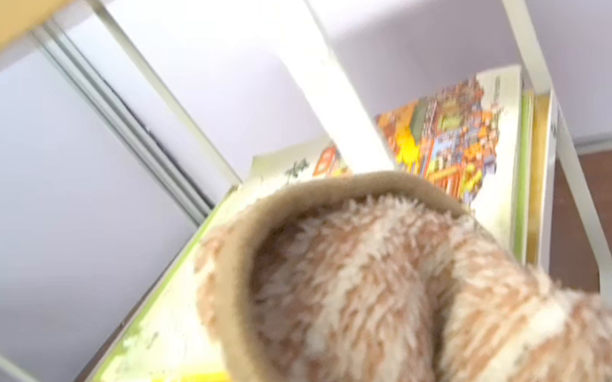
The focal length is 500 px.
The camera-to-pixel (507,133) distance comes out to 0.241 meters.
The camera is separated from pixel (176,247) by 0.950 meters.
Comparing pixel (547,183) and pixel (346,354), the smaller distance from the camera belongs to pixel (346,354).
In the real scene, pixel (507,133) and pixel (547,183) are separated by 0.032 meters, point to point.
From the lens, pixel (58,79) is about 0.831 meters away.
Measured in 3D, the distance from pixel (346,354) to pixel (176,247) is 0.902 meters.
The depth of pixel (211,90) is 0.721 meters.
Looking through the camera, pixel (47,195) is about 0.819 meters away.
